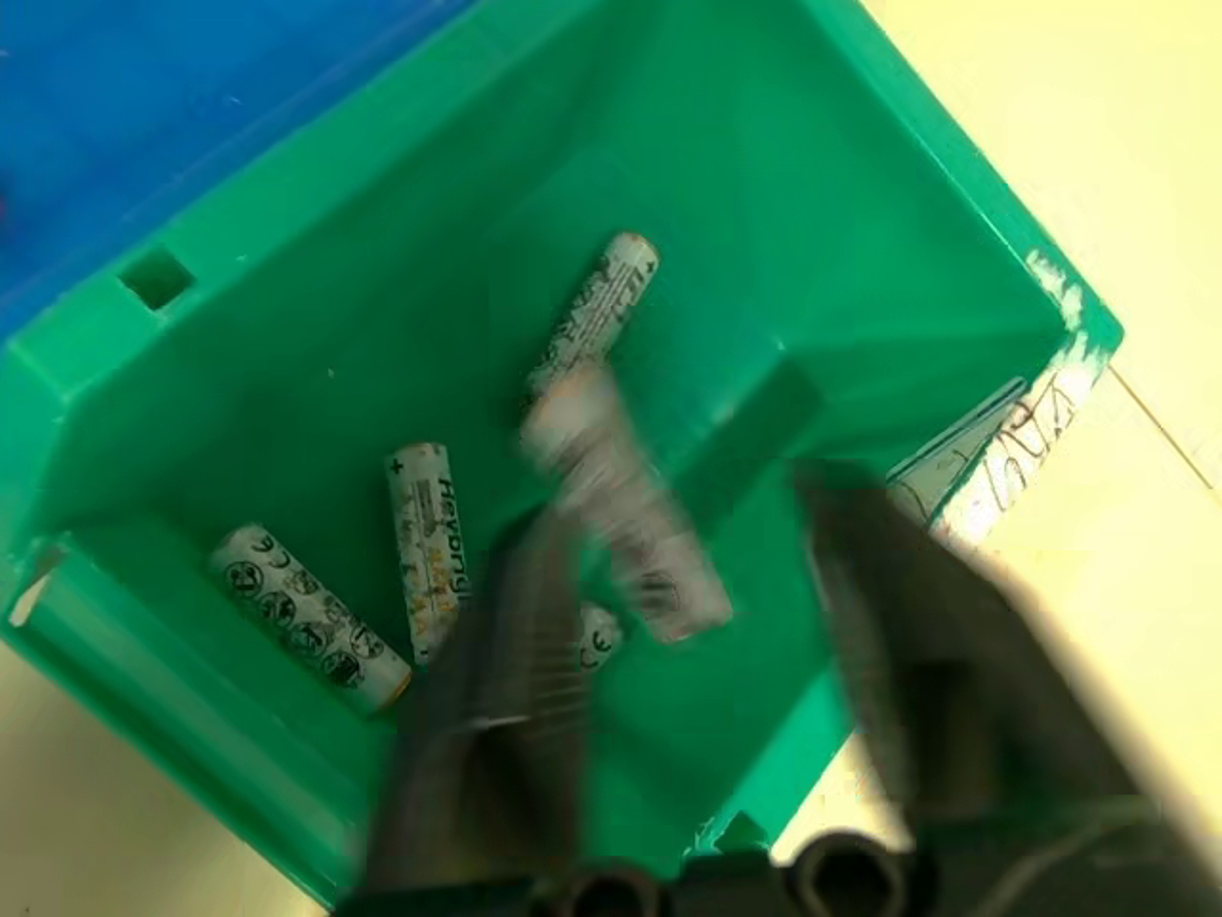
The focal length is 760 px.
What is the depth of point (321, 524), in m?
0.183
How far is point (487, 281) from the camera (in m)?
0.201
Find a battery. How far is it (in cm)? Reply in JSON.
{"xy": [264, 577], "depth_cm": 15.5}
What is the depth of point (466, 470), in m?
0.196
